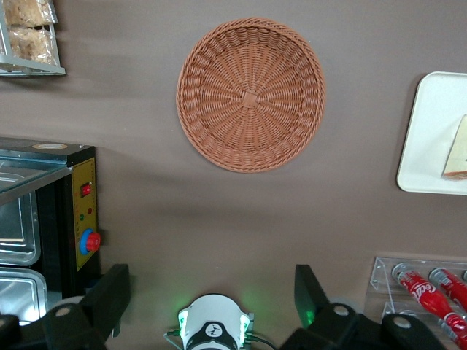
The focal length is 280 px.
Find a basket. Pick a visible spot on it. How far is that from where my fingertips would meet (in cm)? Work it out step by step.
Where the fingertips would meet: pixel (214, 269), depth ≈ 16.3 cm
Basket: pixel (252, 90), depth ≈ 58.9 cm
Forward = object depth - fingertip depth = 58.9 - 16.3 = 42.6 cm
Right of the fingertips ≈ 4.7 cm
Down from the fingertips ≈ -23.6 cm
Total distance = √(forward² + right² + down²) = √(42.6² + 4.7² + (-23.6)²) = 48.9 cm
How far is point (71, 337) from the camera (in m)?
0.086
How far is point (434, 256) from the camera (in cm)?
71.2
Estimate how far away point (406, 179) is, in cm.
65.5
